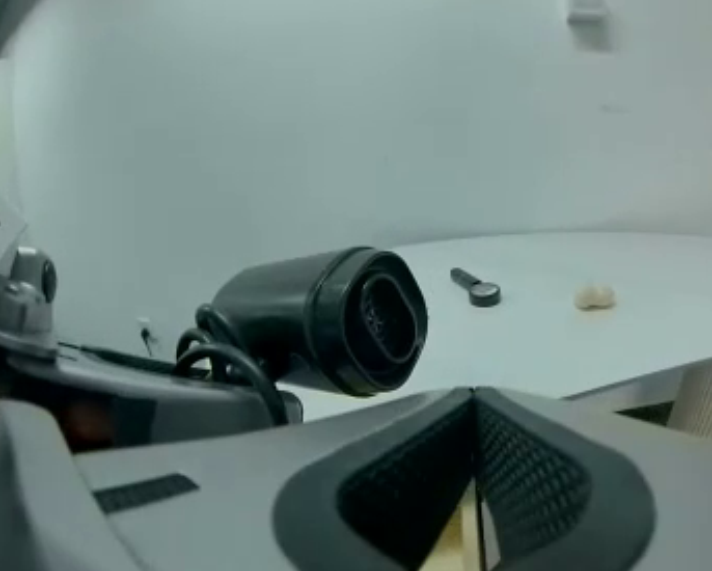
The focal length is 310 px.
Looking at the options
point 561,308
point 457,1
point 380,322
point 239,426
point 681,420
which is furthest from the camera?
point 457,1

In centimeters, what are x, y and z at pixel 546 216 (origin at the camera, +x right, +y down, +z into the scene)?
(45.8, -16.2, 65.2)

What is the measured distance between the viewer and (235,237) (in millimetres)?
1018

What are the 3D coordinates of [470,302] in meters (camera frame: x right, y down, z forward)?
(0.163, 0.028, 0.439)

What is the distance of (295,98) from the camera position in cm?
77.8

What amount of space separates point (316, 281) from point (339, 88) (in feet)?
2.497

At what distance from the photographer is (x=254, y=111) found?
32.86 inches

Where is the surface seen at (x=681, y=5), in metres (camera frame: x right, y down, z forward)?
(0.728, -0.686, 0.288)

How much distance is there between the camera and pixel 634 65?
1.372 feet

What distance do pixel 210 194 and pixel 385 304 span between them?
3.320 feet

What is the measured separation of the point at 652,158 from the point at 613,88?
0.209 metres

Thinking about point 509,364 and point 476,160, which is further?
point 476,160

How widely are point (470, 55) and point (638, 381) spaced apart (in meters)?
0.734

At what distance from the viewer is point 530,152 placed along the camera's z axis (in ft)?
1.999

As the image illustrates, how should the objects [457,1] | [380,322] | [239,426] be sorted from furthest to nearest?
[457,1], [380,322], [239,426]

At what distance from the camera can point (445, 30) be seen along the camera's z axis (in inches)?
22.52

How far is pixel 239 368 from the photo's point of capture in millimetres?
132

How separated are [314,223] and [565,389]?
0.768m

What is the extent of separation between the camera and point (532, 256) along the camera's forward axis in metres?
0.549

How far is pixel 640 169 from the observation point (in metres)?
0.509

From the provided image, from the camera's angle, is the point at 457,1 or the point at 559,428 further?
the point at 457,1

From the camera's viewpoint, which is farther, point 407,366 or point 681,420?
point 681,420

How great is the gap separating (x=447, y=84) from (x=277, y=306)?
0.710 meters
